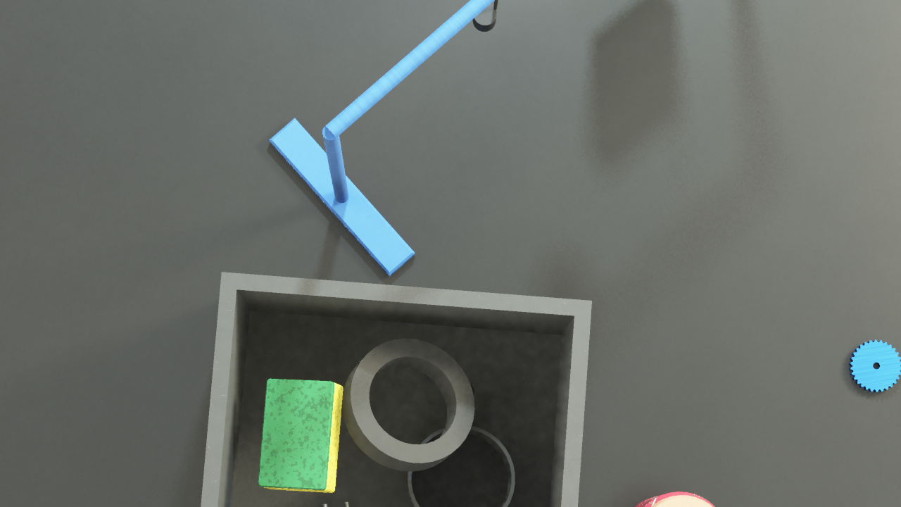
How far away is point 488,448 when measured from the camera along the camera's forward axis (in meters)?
2.12

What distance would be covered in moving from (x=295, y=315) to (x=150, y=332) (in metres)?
0.13

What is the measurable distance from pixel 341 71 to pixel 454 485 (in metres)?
0.38

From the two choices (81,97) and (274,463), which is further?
(81,97)

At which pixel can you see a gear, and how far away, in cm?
[866, 368], 213.5 cm

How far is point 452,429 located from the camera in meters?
2.02

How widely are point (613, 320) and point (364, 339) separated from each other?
21.8 centimetres

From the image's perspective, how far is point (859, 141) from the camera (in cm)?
216.8

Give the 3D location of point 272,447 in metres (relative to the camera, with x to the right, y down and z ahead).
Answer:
(-0.145, 0.159, 2.001)

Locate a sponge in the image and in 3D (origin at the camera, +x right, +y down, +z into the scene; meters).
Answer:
[300, 435], at (-0.122, 0.149, 1.997)

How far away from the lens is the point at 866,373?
2.13 meters

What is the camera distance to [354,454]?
212.3 centimetres

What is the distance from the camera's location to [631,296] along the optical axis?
7.045 feet

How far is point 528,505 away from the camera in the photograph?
6.955ft

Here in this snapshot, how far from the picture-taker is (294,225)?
215.0cm

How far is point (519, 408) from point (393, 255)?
173 mm

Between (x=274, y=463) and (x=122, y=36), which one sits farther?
(x=122, y=36)

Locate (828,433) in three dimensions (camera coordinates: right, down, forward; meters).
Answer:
(0.330, 0.157, 2.135)

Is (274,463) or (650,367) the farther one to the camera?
(650,367)
